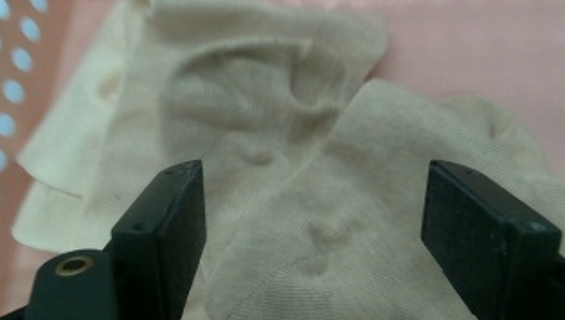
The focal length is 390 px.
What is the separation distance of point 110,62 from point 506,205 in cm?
13.4

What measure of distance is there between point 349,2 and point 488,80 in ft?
0.216

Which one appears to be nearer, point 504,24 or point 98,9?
point 504,24

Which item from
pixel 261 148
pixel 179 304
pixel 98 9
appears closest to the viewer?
pixel 179 304

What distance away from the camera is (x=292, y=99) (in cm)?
13.9

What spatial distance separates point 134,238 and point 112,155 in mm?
75

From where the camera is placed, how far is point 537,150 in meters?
0.135

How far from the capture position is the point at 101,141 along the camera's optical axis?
0.441 feet

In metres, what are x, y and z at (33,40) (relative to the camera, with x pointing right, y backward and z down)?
(-0.111, -0.174, -0.053)

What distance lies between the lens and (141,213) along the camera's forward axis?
7.5 cm

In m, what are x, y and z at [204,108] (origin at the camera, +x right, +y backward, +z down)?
(-0.026, -0.133, -0.017)

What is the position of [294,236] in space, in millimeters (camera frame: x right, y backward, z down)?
(4, -121, 24)

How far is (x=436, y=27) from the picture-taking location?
16.1 centimetres

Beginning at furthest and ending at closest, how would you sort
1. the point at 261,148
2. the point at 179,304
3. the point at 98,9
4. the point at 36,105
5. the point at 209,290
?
the point at 98,9, the point at 36,105, the point at 261,148, the point at 209,290, the point at 179,304

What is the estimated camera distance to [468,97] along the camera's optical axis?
0.144m

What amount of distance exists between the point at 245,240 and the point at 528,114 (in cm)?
11.5

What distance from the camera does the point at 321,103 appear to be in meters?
0.143

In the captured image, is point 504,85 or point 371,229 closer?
point 371,229

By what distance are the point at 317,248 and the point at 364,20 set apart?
85mm

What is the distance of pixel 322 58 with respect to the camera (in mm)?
140

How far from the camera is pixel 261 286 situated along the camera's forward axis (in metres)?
0.099
